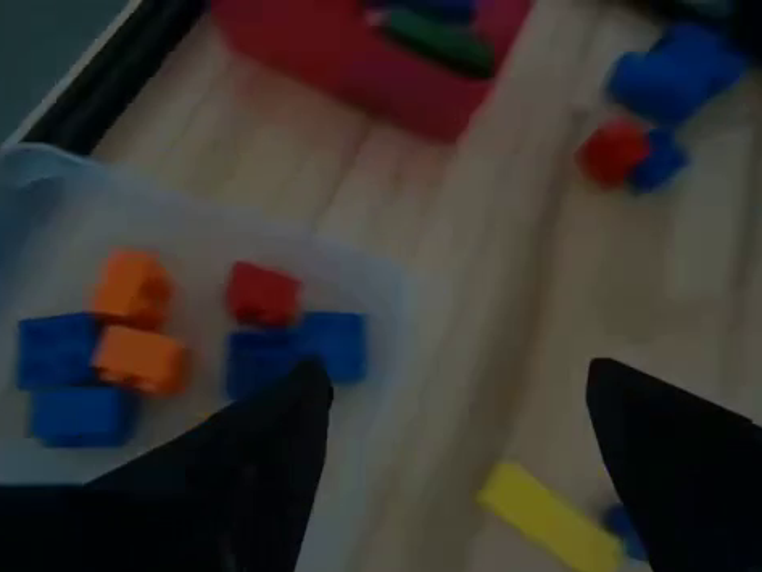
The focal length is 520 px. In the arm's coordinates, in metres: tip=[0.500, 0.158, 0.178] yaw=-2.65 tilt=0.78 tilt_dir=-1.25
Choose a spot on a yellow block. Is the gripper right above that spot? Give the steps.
Yellow block: at (516, 497)
Going straight down, the gripper lands at: (389, 467)
Error right in the image ≈ 0.061 m
Error up in the image ≈ -0.015 m
Image right, in the arm's axes = (cos(yaw), sin(yaw)) = (cos(-2.65), sin(-2.65)) = (-0.882, -0.472)
Image up, in the arm's axes = (-sin(yaw), cos(yaw)) = (0.472, -0.882)
Move = error right · image right + error up · image up = 0.061 · (-0.882, -0.472) + (-0.015) · (0.472, -0.882) = (-0.061, -0.016) m
Target = tip + move = (0.500, 0.158) + (-0.061, -0.016) = (0.439, 0.142) m
Distance to move = √((-0.061)² + (-0.016)²) = 0.063 m
Lined up (within 0.02 m)? 0.063 ≥ 0.02, so no
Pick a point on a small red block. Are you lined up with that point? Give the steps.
Small red block: at (261, 297)
Going straight down, the gripper lands at: (389, 467)
Error right in the image ≈ -0.065 m
Error up in the image ≈ 0.071 m
Image right, in the arm's axes = (cos(yaw), sin(yaw)) = (cos(-2.65), sin(-2.65)) = (-0.882, -0.472)
Image up, in the arm's axes = (-sin(yaw), cos(yaw)) = (0.472, -0.882)
Move = error right · image right + error up · image up = -0.065 · (-0.882, -0.472) + 0.071 · (0.472, -0.882) = (0.091, -0.032) m
Target = tip + move = (0.500, 0.158) + (0.091, -0.032) = (0.591, 0.126) m
Distance to move = √(0.091² + (-0.032)²) = 0.096 m
Lined up (within 0.02 m)? 0.096 ≥ 0.02, so no
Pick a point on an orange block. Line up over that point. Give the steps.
Orange block: at (139, 361)
Going straight down, the gripper lands at: (389, 467)
Error right in the image ≈ -0.113 m
Error up in the image ≈ 0.038 m
Image right, in the arm's axes = (cos(yaw), sin(yaw)) = (cos(-2.65), sin(-2.65)) = (-0.882, -0.472)
Image up, in the arm's axes = (-sin(yaw), cos(yaw)) = (0.472, -0.882)
Move = error right · image right + error up · image up = -0.113 · (-0.882, -0.472) + 0.038 · (0.472, -0.882) = (0.118, 0.020) m
Target = tip + move = (0.500, 0.158) + (0.118, 0.020) = (0.618, 0.178) m
Distance to move = √(0.118² + 0.020²) = 0.120 m
Lined up before moving (within 0.02 m)? 0.120 ≥ 0.02, so no
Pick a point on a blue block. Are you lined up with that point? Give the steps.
Blue block: at (57, 339)
Going straight down, the gripper lands at: (389, 467)
Error right in the image ≈ -0.154 m
Error up in the image ≈ 0.049 m
Image right, in the arm's axes = (cos(yaw), sin(yaw)) = (cos(-2.65), sin(-2.65)) = (-0.882, -0.472)
Image up, in the arm's axes = (-sin(yaw), cos(yaw)) = (0.472, -0.882)
Move = error right · image right + error up · image up = -0.154 · (-0.882, -0.472) + 0.049 · (0.472, -0.882) = (0.159, 0.029) m
Target = tip + move = (0.500, 0.158) + (0.159, 0.029) = (0.659, 0.187) m
Distance to move = √(0.159² + 0.029²) = 0.162 m
Lined up (within 0.02 m)? 0.162 ≥ 0.02, so no
